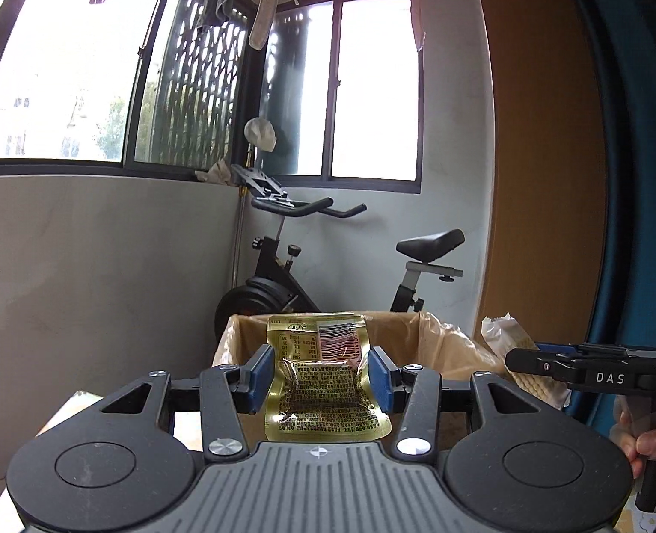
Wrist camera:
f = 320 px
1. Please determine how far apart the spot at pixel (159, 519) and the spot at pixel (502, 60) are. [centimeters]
91.5
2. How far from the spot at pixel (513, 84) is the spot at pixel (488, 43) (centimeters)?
13.2
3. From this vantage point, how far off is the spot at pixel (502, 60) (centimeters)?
59.1
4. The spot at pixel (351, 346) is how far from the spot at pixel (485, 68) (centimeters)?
149.4
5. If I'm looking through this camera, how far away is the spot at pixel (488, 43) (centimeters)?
59.6
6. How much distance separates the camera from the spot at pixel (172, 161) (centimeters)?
139.8
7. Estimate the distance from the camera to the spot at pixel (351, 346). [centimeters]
15.6
